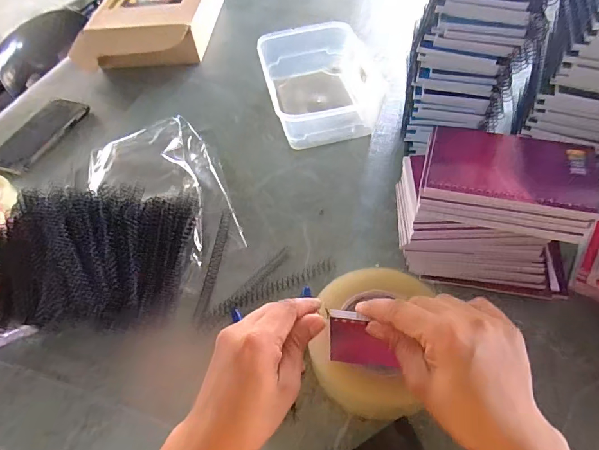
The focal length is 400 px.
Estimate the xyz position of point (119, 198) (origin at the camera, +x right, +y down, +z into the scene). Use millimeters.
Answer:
(-217, -31, 476)

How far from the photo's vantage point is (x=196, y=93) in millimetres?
720

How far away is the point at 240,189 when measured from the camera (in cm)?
55.3

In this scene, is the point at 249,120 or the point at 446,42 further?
the point at 249,120

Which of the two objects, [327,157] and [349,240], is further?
[327,157]

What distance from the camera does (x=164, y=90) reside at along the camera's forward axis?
74.1 cm

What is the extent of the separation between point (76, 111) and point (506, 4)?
0.665 meters

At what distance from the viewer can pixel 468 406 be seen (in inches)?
8.71

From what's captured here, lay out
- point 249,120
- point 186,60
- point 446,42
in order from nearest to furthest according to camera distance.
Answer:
point 446,42 < point 249,120 < point 186,60

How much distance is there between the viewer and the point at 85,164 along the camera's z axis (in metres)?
0.625

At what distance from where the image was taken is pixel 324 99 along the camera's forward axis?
2.168 ft

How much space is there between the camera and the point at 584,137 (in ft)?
1.458

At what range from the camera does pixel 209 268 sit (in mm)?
467

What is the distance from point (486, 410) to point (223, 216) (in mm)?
378

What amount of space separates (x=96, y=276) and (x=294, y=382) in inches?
10.45

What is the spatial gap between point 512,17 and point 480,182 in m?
0.207

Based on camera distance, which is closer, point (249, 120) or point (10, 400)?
point (10, 400)

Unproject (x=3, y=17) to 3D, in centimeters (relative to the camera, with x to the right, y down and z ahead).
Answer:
(-104.8, -73.4, 140.3)

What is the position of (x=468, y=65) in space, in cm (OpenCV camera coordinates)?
(18.4, -17.3, 43.1)

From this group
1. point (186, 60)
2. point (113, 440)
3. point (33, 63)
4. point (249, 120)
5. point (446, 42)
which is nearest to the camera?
point (113, 440)

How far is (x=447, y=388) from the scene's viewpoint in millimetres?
229

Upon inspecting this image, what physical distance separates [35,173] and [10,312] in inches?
11.03

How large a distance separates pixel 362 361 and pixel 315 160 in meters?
0.319
